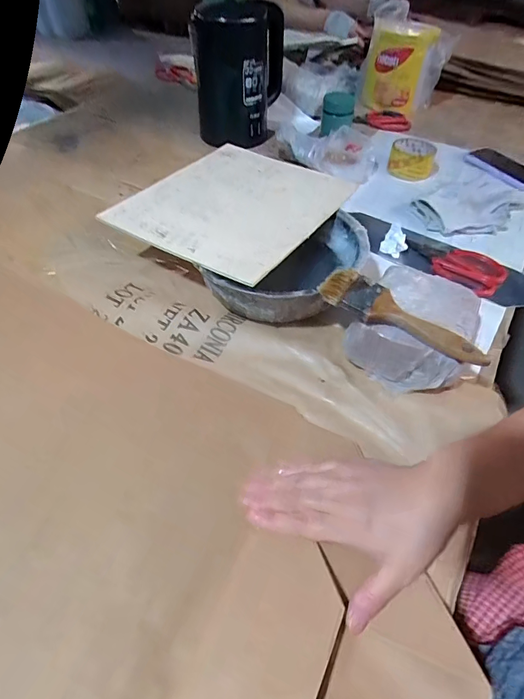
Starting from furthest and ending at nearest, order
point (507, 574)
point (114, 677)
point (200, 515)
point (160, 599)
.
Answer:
point (507, 574), point (200, 515), point (160, 599), point (114, 677)

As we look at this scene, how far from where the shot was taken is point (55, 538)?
31.3 cm

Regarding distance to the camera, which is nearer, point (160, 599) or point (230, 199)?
point (160, 599)

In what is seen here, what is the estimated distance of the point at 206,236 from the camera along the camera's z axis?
502 mm

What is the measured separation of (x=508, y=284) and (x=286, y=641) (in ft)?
1.73

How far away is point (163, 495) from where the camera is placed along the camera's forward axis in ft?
1.12

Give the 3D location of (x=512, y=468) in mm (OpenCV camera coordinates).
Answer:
(185, 88, 302)

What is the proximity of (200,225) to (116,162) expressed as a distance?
0.44 m

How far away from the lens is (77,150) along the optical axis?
0.87 m

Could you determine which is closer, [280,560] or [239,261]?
[280,560]

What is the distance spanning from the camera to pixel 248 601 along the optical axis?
295 millimetres

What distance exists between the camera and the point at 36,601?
287 millimetres

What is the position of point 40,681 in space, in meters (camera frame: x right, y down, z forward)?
(-0.139, 0.208, 0.260)

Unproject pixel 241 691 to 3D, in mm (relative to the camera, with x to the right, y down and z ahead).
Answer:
(-13, 216, 261)

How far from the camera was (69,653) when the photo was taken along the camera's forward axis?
27.0 cm

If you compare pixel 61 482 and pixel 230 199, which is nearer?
pixel 61 482

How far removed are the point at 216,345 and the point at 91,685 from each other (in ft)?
1.04

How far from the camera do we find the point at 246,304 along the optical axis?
47.4 cm

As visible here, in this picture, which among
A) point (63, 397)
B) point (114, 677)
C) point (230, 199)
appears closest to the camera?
point (114, 677)

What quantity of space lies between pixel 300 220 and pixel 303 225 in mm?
11

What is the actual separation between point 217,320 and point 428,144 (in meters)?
0.66

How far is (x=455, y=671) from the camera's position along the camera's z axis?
268 millimetres

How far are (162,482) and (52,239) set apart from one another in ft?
1.47
